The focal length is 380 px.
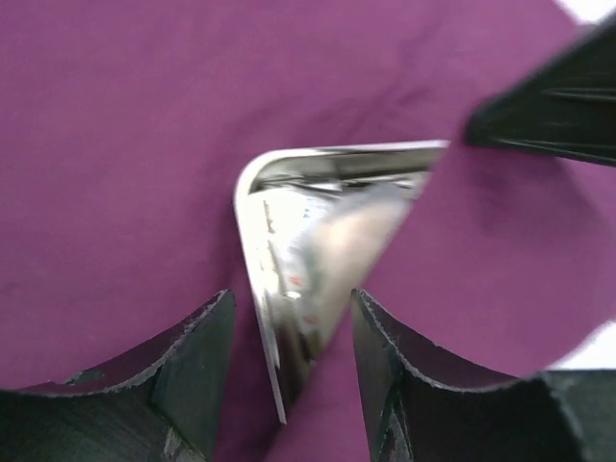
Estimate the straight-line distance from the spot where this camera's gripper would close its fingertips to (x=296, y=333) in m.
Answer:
0.073

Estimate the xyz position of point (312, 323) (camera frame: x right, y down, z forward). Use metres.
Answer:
(-0.001, 0.051, 0.215)

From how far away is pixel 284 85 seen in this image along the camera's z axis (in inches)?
10.04

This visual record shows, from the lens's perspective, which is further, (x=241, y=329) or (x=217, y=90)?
(x=217, y=90)

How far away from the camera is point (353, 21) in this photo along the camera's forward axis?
0.291m

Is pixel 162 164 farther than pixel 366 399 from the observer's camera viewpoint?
Yes

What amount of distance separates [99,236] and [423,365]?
0.595ft

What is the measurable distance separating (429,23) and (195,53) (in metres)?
0.209

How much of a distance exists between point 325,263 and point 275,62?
0.148 metres

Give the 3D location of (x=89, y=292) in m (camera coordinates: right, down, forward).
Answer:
(-0.114, 0.029, 0.188)

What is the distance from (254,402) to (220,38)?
0.226 metres

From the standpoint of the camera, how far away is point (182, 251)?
0.209 meters

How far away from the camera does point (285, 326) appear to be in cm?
21.2

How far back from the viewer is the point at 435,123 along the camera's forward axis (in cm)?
30.4

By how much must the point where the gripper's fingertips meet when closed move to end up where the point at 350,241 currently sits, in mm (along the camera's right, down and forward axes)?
(28, -21, 55)

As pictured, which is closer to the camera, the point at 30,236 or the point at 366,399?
the point at 366,399

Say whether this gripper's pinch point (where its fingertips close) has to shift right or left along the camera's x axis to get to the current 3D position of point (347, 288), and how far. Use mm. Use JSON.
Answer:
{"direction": "right", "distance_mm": 26}

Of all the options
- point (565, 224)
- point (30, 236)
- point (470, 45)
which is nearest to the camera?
point (30, 236)

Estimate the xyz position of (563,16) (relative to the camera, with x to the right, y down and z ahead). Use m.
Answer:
(0.278, -0.242, 0.413)

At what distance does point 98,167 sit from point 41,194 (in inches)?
1.17

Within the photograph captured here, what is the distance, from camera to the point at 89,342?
184mm

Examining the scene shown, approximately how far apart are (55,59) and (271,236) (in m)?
0.153

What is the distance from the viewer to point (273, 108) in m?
0.249

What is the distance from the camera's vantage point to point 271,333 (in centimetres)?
17.5

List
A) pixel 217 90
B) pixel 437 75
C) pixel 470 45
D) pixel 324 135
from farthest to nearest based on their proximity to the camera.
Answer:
pixel 470 45 > pixel 437 75 > pixel 324 135 > pixel 217 90

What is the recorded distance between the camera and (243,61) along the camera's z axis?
0.810 ft

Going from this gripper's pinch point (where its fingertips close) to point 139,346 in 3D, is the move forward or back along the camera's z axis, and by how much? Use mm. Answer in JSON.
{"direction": "back", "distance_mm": 58}
